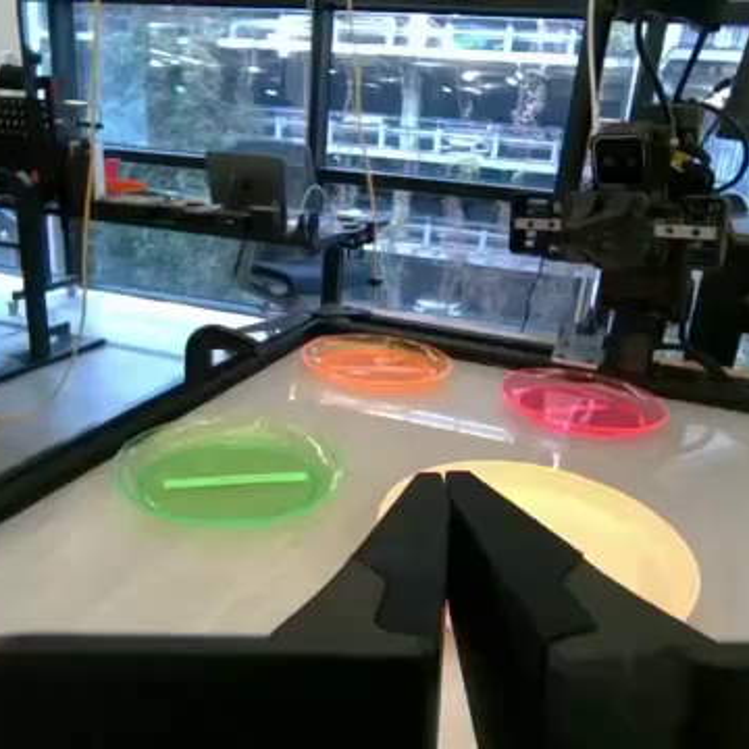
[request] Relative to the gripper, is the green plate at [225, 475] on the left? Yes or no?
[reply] yes
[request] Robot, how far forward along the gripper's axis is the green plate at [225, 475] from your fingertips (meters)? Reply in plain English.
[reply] The fingertips would draw even with the green plate at [225, 475] after a forward move of 0.336 m.
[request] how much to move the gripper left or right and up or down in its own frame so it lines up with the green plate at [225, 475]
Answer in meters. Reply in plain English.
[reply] To center the green plate at [225, 475] on the tool axis, the gripper moves 0.120 m left and 0.173 m down.
